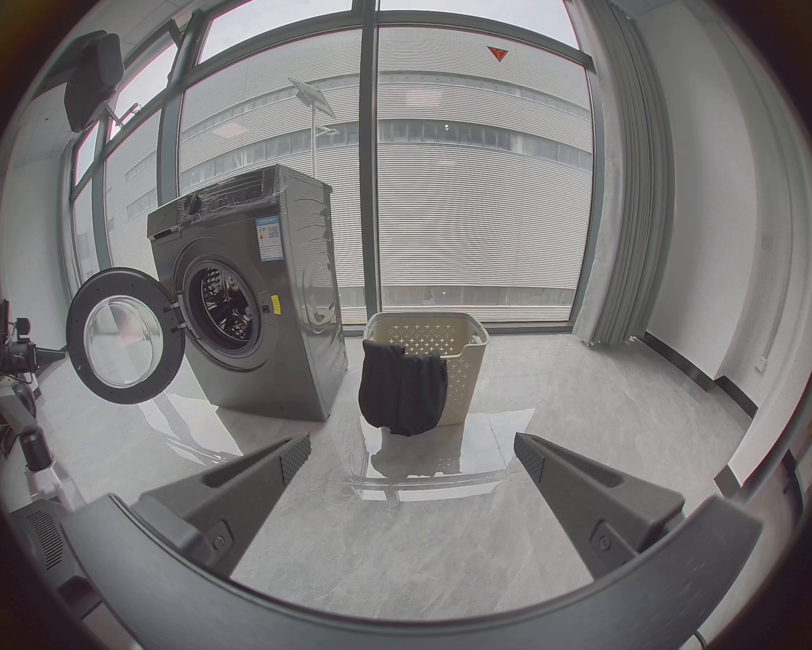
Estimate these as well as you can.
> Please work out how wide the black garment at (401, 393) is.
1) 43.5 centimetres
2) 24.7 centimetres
2
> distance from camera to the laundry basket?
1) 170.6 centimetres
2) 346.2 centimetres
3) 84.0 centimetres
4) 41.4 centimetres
3
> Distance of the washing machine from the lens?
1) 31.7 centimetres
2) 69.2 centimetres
2
